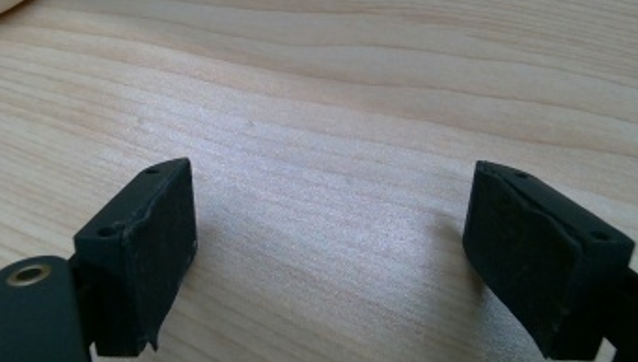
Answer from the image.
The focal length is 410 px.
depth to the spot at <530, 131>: 12.6 centimeters
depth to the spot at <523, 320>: 7.5 centimeters
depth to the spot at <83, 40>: 13.4 centimeters
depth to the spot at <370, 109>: 12.7 centimeters
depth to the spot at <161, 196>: 7.2 centimeters
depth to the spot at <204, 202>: 11.0 centimeters
